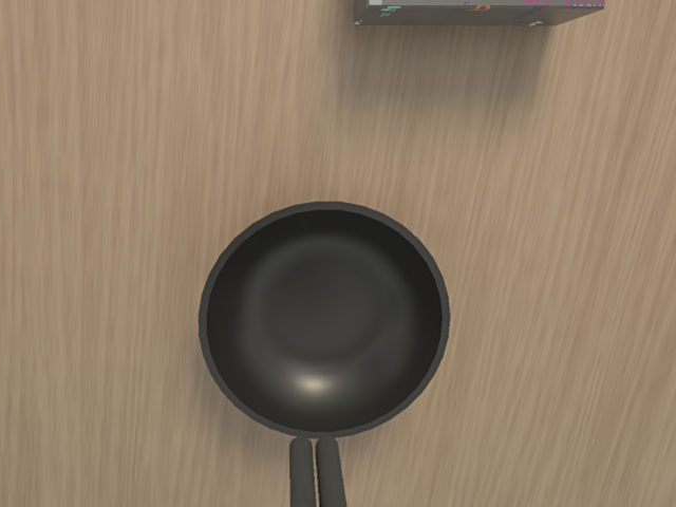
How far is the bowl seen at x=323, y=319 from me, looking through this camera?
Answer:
22.7 cm
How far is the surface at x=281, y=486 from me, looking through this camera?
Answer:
24.8 cm
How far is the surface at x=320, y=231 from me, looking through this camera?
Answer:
21.3 cm
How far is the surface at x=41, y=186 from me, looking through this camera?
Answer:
20.6 cm
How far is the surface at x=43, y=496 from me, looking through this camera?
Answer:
23.7 cm
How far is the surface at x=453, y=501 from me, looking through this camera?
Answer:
25.9 cm
